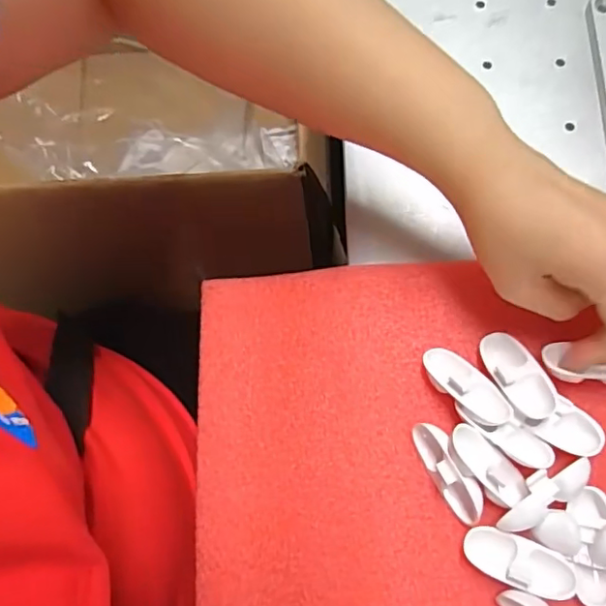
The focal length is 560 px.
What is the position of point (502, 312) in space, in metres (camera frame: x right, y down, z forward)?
(0.115, 0.006, 0.313)

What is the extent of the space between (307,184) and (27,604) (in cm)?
37.2

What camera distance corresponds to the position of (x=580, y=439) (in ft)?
0.921

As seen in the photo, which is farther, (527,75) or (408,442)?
(527,75)

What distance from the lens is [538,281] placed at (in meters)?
0.268

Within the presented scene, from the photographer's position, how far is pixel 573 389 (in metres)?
0.291

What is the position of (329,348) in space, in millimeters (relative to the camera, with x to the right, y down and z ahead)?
(17, 28, 328)

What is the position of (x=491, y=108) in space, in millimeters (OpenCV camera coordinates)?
(89, -88, 265)

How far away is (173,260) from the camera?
527 mm

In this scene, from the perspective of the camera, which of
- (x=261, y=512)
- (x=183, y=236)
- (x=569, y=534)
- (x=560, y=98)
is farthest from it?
(x=183, y=236)

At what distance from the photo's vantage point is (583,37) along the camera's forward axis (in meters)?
0.391

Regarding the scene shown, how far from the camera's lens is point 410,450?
29.9 cm

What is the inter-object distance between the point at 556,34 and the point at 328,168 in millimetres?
203

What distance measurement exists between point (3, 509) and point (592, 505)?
0.262 meters

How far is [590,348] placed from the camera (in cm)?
27.1

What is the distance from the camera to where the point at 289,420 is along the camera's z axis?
321mm

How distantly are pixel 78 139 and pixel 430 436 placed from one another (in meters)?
0.492

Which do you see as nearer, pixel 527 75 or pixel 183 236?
pixel 527 75

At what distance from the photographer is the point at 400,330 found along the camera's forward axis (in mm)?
324

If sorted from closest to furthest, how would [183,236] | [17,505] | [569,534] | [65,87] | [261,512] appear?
[17,505] → [569,534] → [261,512] → [183,236] → [65,87]

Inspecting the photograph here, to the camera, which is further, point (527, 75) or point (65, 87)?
point (65, 87)

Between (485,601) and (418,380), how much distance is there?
0.122 metres

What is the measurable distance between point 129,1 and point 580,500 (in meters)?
0.313
